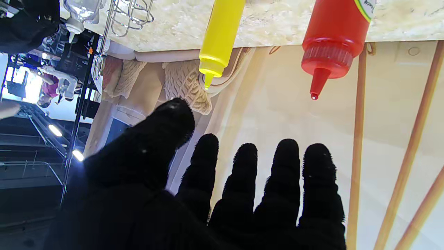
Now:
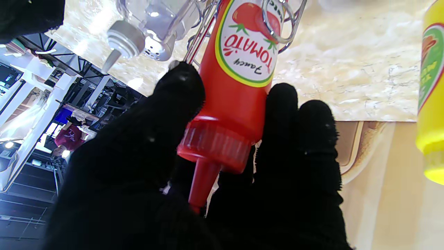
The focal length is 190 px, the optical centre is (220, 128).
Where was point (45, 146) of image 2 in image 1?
[9, 92]
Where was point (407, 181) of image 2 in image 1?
[251, 82]
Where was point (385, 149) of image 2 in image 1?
[247, 64]
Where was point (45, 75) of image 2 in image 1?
out of view
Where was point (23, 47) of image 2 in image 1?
out of view
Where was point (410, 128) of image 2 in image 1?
[261, 51]
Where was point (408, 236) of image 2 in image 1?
[244, 108]
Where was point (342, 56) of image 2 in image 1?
[202, 10]
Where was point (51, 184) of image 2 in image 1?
[32, 130]
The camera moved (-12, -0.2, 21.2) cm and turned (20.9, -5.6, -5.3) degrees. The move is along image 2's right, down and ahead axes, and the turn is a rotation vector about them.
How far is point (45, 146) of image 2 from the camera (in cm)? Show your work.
In image 1: (9, 92)
Lens distortion: too large to triangulate
Depth ≈ 326.4 cm
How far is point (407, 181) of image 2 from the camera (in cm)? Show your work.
In image 1: (251, 82)
Lens distortion: small
Without the rotation = (251, 82) rotated by (-20.9, 5.6, 5.3) degrees = (271, 156)
Disparity in x = 271 - 407 = -136 px
Pixels from centre = 271 - 220 = 51 px
Depth = (focal length × move right - pixels from centre × move ahead) / disparity = (190 × (-12) - 51 × 21.2) / (-136) = (-2280 - 1081.2) / (-136) = -3361.2 / (-136) = 24.7 cm
